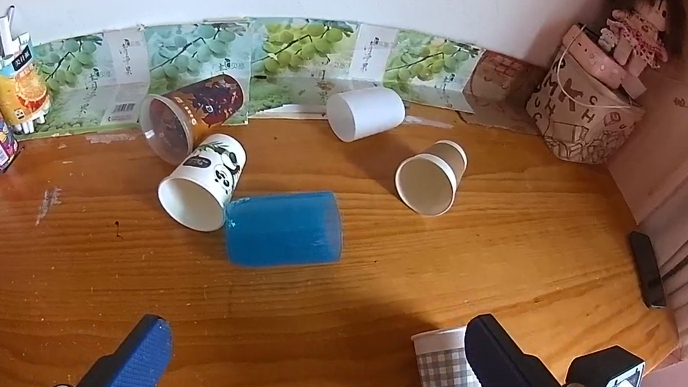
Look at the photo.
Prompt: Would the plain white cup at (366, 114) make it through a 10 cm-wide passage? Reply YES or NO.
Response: YES

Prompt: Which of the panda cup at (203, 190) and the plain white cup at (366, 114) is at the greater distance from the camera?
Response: plain white cup

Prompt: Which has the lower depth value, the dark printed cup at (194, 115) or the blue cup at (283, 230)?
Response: blue cup

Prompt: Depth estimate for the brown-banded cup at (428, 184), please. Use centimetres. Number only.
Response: 37.3

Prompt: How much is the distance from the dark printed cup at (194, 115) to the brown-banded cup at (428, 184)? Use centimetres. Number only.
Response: 26.5

